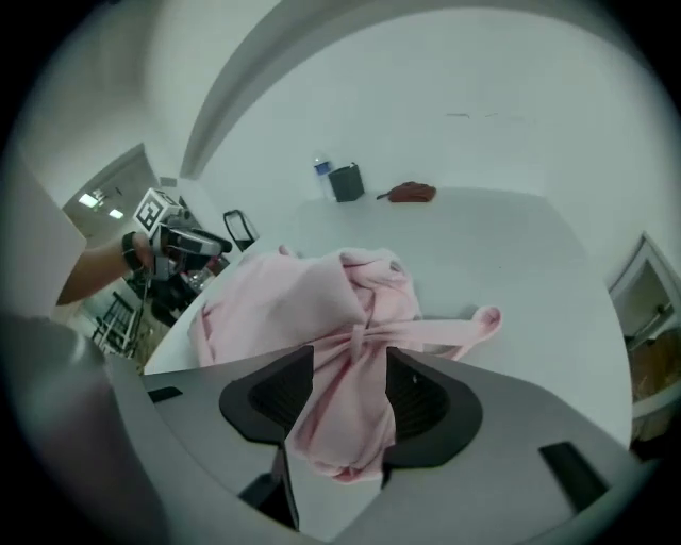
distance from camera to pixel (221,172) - 97.7 cm.
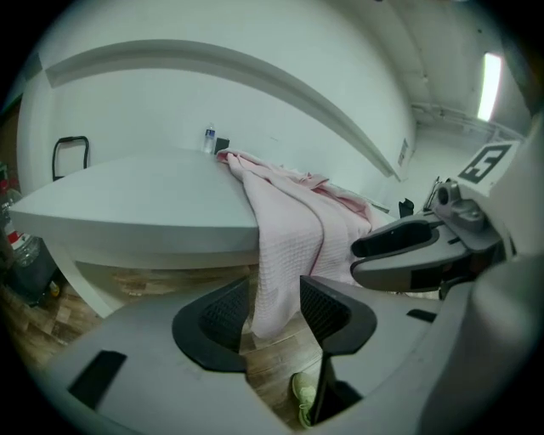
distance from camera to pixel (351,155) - 145.6 cm.
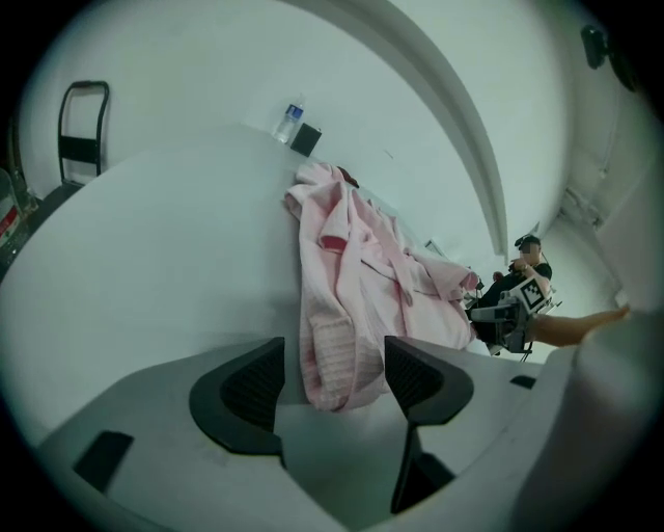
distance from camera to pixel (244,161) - 25.2 cm.
